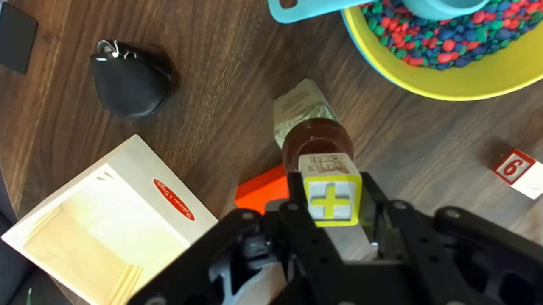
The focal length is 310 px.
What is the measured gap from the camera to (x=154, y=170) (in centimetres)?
29.0

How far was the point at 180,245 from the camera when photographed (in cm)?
34.8

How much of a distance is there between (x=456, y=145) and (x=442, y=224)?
0.727ft

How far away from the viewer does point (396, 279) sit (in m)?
0.089

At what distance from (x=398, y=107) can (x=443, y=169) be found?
88 mm

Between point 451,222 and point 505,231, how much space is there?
0.65 inches

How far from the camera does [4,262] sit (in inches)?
42.91

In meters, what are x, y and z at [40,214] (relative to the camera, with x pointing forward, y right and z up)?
(0.263, -0.197, -0.051)

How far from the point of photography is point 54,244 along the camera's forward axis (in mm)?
304

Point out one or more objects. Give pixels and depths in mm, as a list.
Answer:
- pale wooden cube [329,199]: 152 mm
- numbered cube [521,172]: 292 mm
- red-orange block [263,189]: 290 mm
- dark red-brown lid [314,137]: 182 mm

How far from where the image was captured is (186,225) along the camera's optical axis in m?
0.286

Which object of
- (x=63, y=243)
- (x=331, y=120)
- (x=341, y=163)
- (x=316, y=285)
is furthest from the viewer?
(x=63, y=243)

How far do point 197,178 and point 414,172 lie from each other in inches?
8.72

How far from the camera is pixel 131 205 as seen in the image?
32.8cm

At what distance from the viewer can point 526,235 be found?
0.358m

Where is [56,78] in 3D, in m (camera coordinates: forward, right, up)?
(0.275, -0.191, 0.067)

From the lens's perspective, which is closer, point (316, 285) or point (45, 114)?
point (316, 285)

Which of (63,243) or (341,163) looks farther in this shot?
(63,243)
